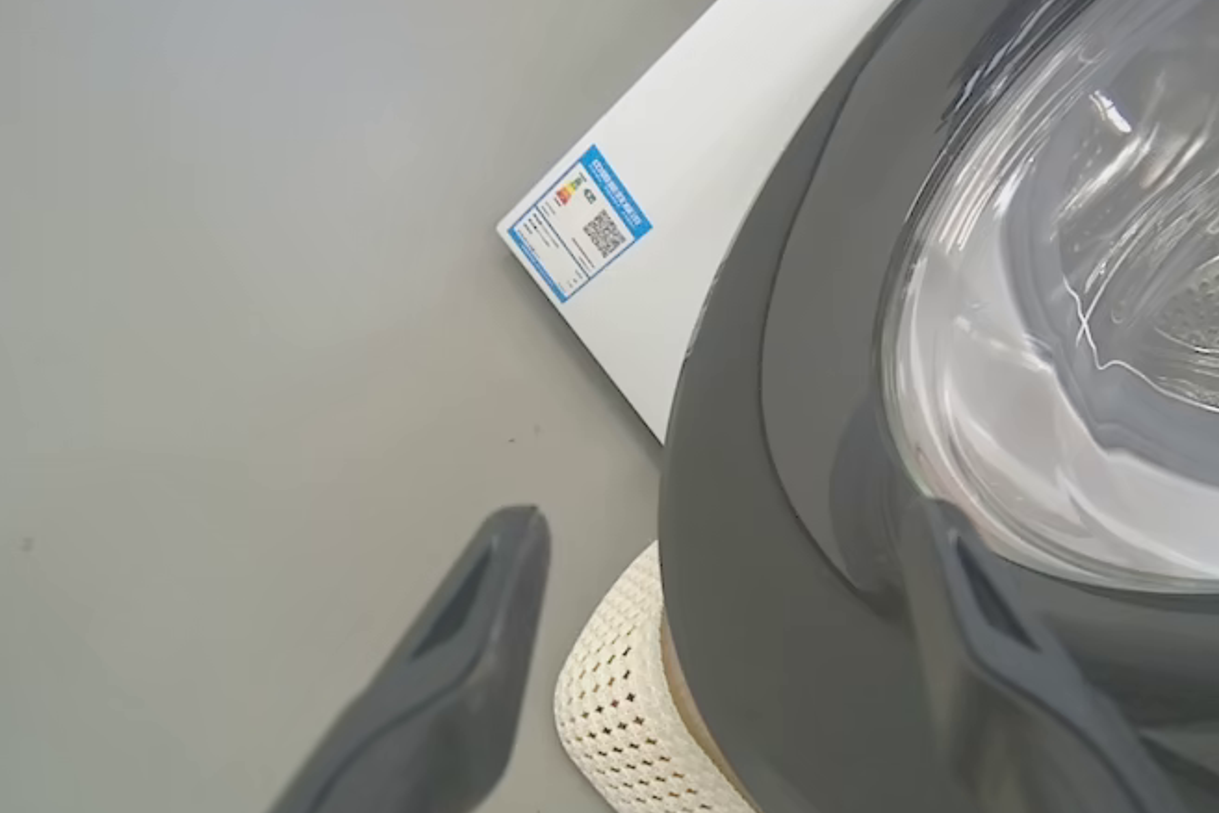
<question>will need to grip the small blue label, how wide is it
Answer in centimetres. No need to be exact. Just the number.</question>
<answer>7</answer>
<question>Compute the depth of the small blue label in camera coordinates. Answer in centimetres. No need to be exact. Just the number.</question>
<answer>63</answer>
